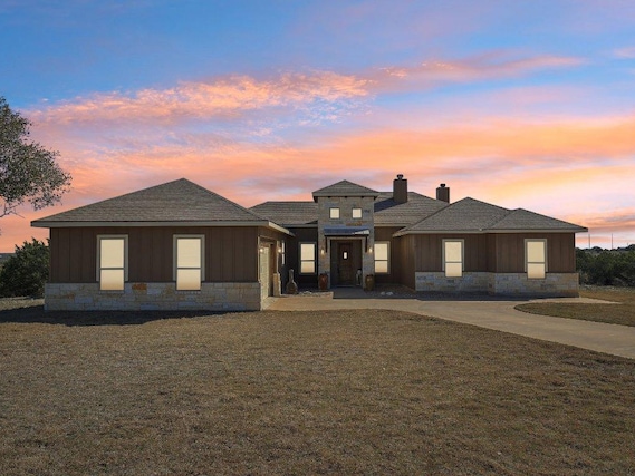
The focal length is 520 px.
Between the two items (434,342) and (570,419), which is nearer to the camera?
(570,419)

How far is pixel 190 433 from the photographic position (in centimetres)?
566

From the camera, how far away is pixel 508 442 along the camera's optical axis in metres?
5.42

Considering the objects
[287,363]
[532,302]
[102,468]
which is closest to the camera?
[102,468]

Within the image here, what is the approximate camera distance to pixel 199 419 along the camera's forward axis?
240 inches

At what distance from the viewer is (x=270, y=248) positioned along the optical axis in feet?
73.4

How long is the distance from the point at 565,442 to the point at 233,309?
1306 cm

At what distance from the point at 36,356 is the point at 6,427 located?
4.55 meters

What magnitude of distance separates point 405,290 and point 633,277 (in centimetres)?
1753

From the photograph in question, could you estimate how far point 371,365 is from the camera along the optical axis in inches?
354

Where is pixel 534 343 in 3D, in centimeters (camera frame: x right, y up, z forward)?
(448, -219, 1084)

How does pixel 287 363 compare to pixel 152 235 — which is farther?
pixel 152 235

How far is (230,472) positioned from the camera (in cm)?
470

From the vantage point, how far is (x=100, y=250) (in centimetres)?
1766

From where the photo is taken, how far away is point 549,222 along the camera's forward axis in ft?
75.0

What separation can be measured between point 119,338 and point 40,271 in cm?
2139

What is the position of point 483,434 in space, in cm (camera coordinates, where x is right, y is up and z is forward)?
(179, -211, 564)

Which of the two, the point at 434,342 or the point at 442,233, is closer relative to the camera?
the point at 434,342

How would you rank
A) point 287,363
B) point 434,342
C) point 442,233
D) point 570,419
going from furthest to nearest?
point 442,233 > point 434,342 > point 287,363 > point 570,419

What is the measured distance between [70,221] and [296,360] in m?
11.4

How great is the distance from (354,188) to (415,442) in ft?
70.5

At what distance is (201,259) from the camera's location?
17.4 m

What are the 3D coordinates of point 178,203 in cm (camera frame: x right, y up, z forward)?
(-493, 122, 1856)
